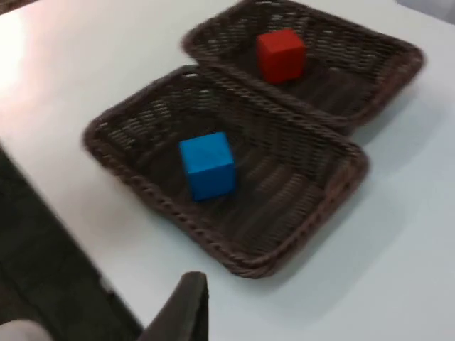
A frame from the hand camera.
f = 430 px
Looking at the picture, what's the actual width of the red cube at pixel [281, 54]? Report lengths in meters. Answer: About 0.068 m
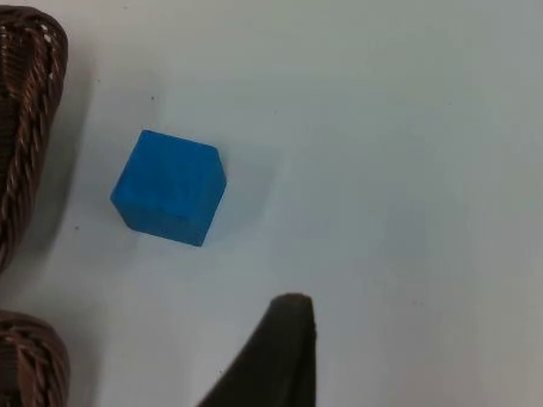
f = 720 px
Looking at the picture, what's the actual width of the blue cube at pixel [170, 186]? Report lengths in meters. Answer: About 0.065 m
